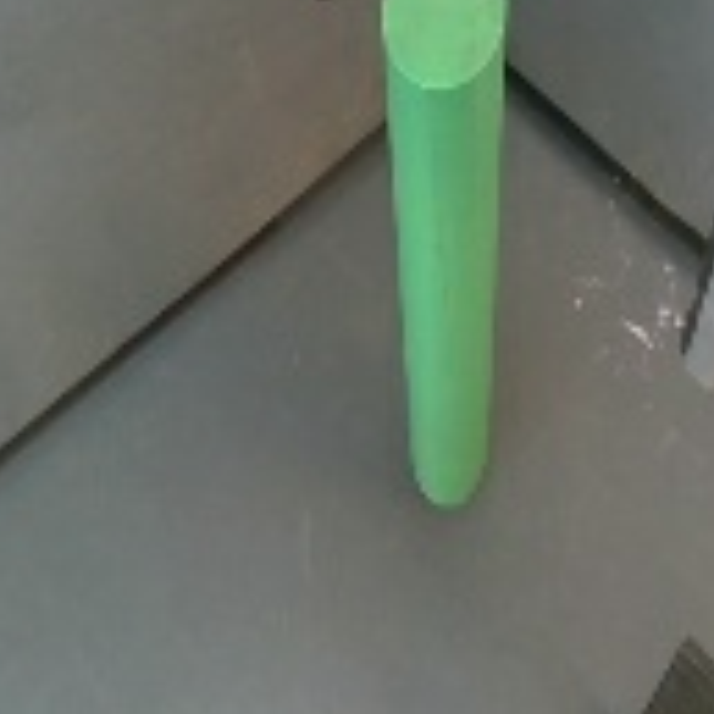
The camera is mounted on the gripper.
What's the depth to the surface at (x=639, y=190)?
36.7 cm
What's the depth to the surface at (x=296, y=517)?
31.7 cm
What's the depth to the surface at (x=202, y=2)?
34.9 cm
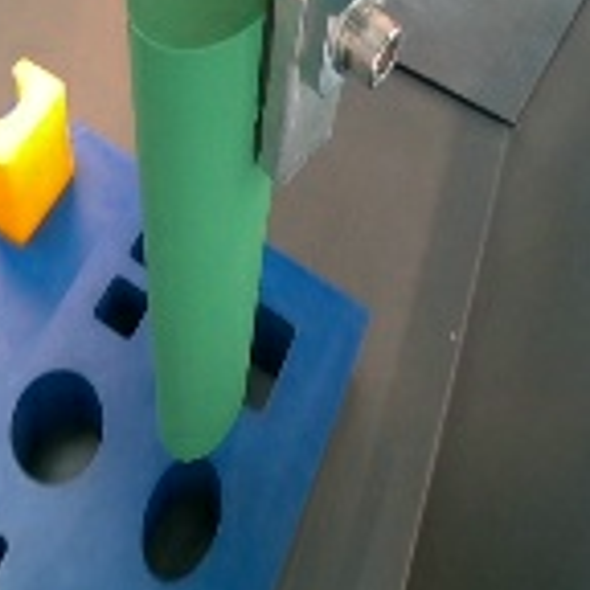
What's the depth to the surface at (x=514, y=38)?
48.6 cm
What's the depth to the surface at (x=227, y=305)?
17.1 cm
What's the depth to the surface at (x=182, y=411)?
21.3 cm
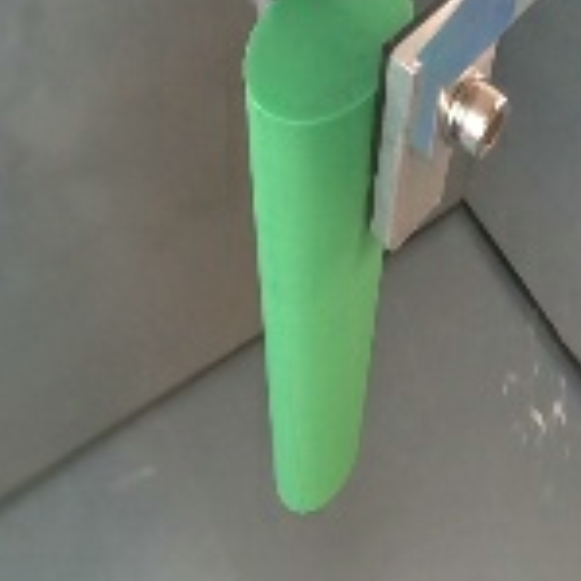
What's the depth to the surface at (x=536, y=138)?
43.3 cm
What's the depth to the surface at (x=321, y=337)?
16.3 cm
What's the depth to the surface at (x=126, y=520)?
37.2 cm
